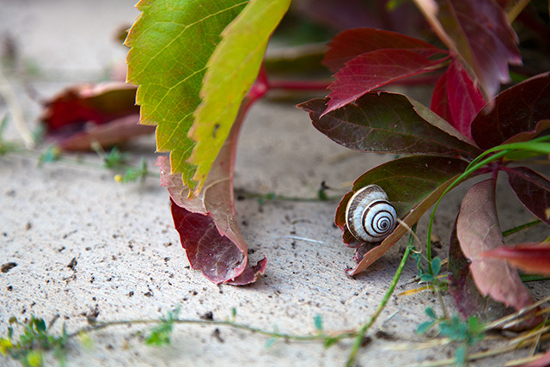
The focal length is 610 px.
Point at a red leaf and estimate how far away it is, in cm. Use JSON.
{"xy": [211, 220], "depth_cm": 18.4}
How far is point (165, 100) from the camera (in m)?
0.176
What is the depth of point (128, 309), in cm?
16.4
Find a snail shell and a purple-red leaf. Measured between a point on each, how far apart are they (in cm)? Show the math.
Snail shell: at (370, 214), depth: about 16.9 cm
Purple-red leaf: at (389, 126), depth: about 17.4 cm
Offset across the image: about 2.5 cm
Depth offset = 17.4 - 16.9 = 0.5 cm
Distance = sqrt(offset across the image^2 + depth offset^2) = sqrt(2.5^2 + 0.5^2) = 2.5 cm
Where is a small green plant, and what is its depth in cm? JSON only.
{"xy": [163, 330], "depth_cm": 14.8}
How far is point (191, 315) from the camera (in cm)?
16.1
